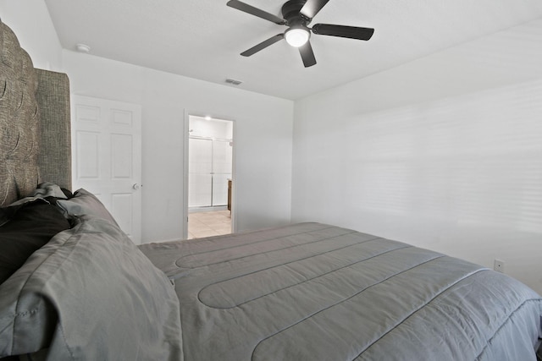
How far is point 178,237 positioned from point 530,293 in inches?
142

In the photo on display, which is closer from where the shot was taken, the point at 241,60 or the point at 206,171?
the point at 241,60

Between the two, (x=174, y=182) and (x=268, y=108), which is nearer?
(x=174, y=182)

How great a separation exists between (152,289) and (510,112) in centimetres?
310

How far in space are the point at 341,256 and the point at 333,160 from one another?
8.42 feet

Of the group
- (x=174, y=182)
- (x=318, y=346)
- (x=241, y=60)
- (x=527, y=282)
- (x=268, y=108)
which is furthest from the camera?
(x=268, y=108)

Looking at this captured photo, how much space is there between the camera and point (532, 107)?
2051mm

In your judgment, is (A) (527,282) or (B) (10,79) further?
(A) (527,282)

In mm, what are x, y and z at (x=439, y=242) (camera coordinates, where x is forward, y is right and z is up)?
(2605, 1877, -687)

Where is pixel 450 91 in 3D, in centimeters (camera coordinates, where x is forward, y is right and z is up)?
(253, 194, 96)

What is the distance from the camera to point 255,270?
1.23 m

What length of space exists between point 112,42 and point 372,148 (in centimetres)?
340

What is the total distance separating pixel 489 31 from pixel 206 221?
527 centimetres

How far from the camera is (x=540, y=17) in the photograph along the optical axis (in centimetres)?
202

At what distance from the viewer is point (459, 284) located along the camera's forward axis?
3.63 feet

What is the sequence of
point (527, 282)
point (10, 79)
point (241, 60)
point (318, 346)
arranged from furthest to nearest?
point (241, 60)
point (527, 282)
point (10, 79)
point (318, 346)

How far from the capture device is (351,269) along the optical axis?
1.27m

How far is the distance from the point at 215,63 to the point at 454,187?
3.16 m

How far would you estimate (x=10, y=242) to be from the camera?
0.58 m

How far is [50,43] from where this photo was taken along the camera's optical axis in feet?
7.11

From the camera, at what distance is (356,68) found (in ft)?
10.2

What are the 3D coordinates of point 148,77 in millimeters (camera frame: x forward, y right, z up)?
(3236, -1689, 1426)

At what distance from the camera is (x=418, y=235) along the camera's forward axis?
2.78 metres
